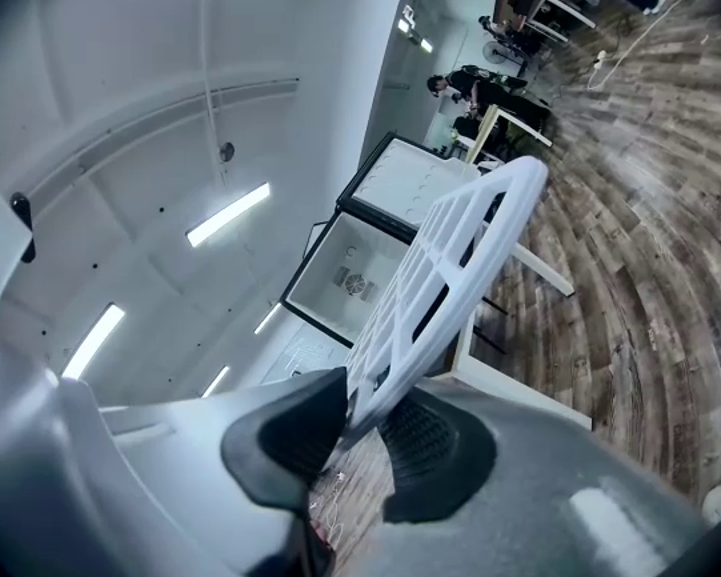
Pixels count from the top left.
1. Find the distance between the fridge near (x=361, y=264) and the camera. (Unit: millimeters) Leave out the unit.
864
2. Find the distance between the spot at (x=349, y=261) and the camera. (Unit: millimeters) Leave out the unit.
868
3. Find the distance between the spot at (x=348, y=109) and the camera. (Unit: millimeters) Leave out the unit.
2118
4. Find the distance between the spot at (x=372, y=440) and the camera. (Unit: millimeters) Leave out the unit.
2419
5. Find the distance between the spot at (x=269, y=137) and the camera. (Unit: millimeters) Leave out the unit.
2460
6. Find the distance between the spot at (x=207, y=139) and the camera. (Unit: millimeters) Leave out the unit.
1677
